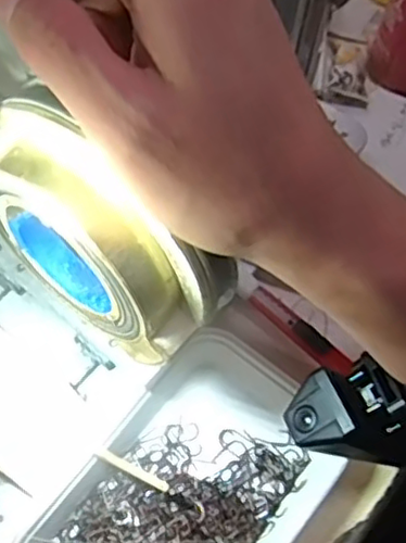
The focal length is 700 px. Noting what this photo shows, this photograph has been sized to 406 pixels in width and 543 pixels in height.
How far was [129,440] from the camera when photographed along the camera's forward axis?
39.3cm

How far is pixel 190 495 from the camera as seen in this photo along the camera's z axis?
380mm

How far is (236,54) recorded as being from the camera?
0.692 ft

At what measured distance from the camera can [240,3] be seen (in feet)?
0.706

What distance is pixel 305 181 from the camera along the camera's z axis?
227mm

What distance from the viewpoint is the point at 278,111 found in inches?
8.64

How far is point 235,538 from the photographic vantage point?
37.6 cm

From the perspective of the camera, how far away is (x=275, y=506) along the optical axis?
38.5 cm

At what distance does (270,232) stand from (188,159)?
38 mm

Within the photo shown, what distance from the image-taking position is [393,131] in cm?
50.4

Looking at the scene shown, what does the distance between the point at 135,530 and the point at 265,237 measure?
0.691ft

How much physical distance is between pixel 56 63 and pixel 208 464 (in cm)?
25.4

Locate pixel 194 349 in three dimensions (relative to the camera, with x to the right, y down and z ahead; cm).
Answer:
(-0.6, 4.5, 41.2)

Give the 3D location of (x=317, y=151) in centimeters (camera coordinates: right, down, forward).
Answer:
(3.6, -3.9, 23.0)

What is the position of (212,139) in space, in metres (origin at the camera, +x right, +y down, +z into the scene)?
(0.002, -0.039, 0.208)

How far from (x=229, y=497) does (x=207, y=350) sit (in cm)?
8.2

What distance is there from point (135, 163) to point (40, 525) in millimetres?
231
